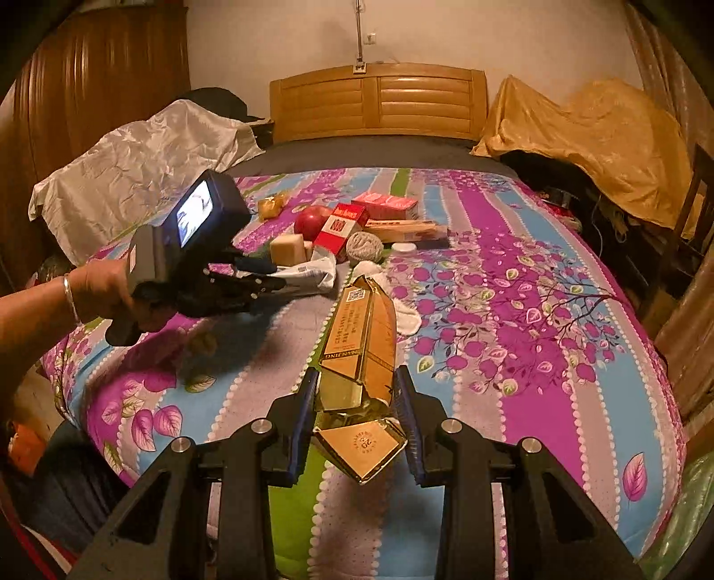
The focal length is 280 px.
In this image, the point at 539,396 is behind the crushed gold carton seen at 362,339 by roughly 8.1 centimetres.
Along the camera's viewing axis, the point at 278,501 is 15.6 centimetres out.
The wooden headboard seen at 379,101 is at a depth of 145.2 centimetres.
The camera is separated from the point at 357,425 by 9.2 centimetres.
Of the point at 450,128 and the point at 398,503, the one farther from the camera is the point at 450,128.
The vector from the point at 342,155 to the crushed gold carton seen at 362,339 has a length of 123.9 centimetres.
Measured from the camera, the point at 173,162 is 120.1 centimetres away.
